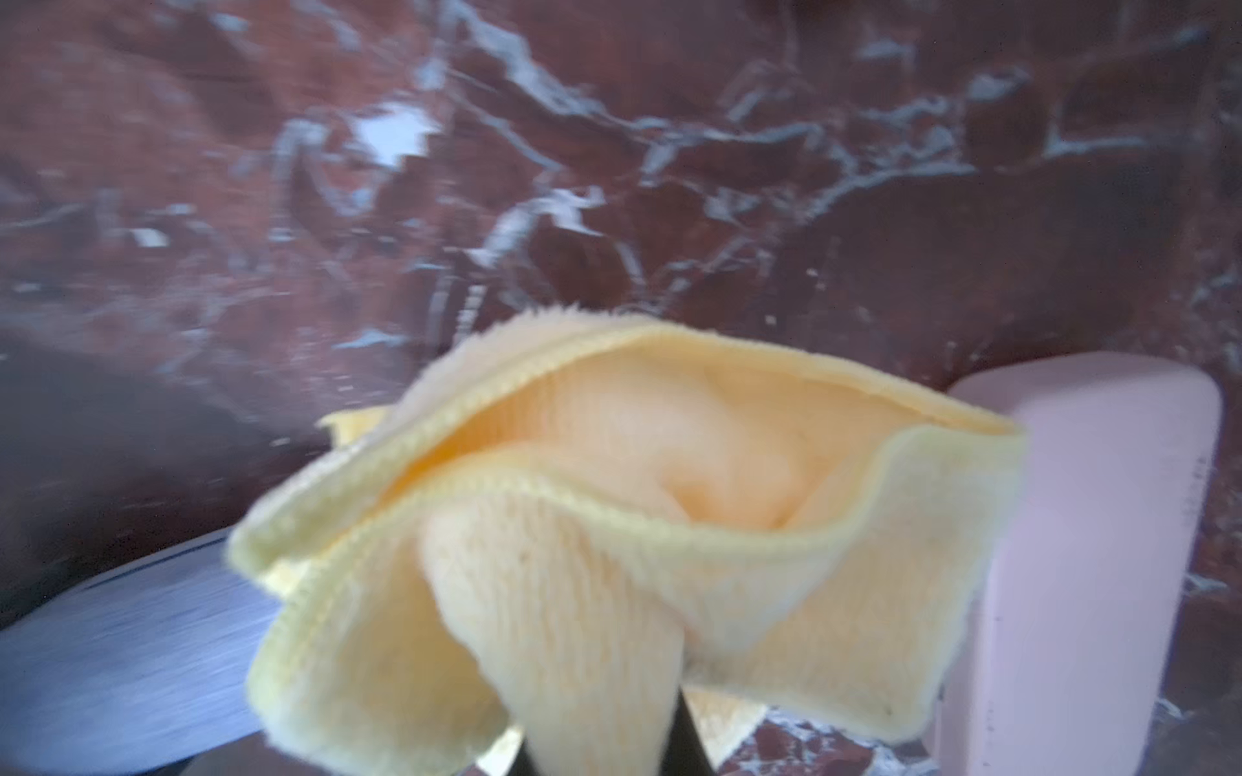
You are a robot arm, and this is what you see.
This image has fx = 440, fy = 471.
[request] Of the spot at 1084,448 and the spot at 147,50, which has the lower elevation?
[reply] The spot at 147,50.
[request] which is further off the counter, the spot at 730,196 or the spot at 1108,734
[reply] The spot at 1108,734.
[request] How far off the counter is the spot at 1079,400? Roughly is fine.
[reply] 3 cm.
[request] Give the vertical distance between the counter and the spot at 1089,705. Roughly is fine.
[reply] 3 cm.
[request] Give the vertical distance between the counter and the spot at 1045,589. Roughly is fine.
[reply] 3 cm.
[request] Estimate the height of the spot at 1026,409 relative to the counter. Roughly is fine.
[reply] 3 cm.
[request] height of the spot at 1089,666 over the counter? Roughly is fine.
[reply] 3 cm.
